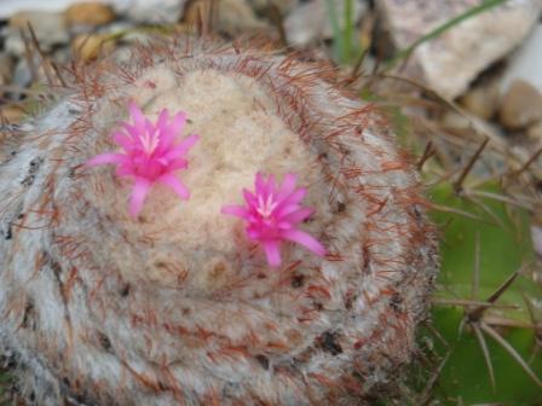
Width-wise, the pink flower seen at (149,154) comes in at 19 millimeters.
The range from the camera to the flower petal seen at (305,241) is 215 millimeters.
